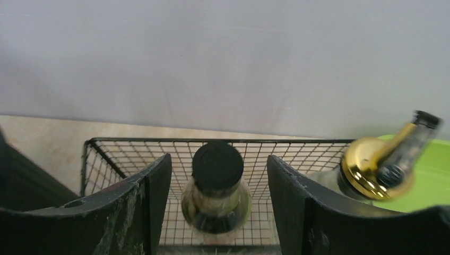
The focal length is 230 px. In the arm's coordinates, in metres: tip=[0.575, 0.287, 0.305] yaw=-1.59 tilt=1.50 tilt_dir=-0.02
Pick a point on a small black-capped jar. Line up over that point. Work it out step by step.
Small black-capped jar: pixel (216, 199)
Where the gripper would land: (219, 160)
Gap right in the image ~ -0.002 m
Gap up in the image ~ -0.020 m
Image right, in the arm's axes = (cos(yaw), sin(yaw)) = (cos(-1.59), sin(-1.59)) = (-0.019, -1.000)
Image up, in the arm's axes = (-sin(yaw), cos(yaw)) = (1.000, -0.019)
Move = gap right * image right + gap up * image up = -0.002 * (-0.019, -1.000) + (-0.020) * (1.000, -0.019) = (-0.020, 0.002) m
New position = tip + move = (0.575, 0.287) + (-0.020, 0.002) = (0.555, 0.289) m
Length of the move = sqrt((-0.020)**2 + 0.002**2) = 0.02010 m
Lined up to begin with (within 0.02 m)? 0.02010 >= 0.02, so no
